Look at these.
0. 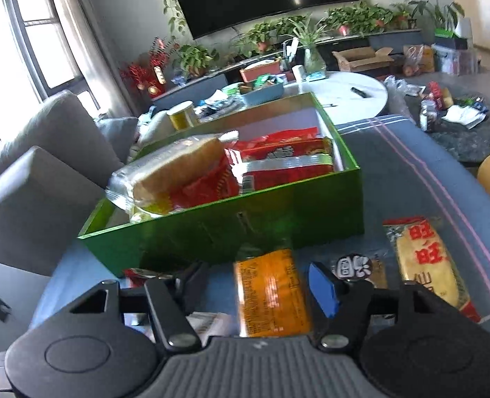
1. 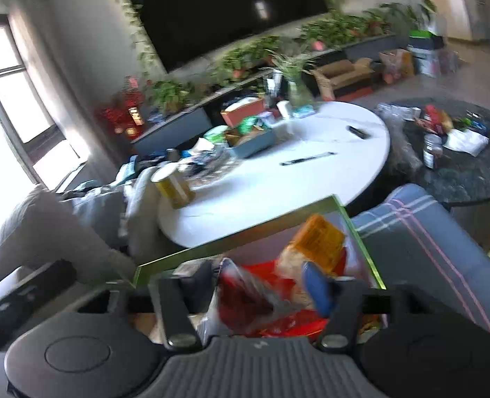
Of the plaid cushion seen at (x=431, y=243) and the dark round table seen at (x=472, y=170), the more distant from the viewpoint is the dark round table.
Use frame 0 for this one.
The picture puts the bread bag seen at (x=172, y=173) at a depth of 24 centimeters.
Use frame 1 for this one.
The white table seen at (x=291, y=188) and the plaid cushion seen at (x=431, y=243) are 37 centimeters apart.
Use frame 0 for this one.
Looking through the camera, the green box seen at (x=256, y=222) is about 19 centimeters away.
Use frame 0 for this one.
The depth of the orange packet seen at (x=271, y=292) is 15 centimeters.
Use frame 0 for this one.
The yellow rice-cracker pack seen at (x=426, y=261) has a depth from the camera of 13 centimeters.
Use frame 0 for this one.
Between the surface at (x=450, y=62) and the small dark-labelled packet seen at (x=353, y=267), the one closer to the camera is the small dark-labelled packet seen at (x=353, y=267).
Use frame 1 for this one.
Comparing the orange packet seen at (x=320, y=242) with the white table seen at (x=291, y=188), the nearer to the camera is the orange packet.
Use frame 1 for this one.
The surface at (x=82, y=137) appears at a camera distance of 164 centimeters.
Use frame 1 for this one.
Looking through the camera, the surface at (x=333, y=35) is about 174 centimeters away.
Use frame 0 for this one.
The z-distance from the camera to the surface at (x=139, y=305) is 8 centimeters.
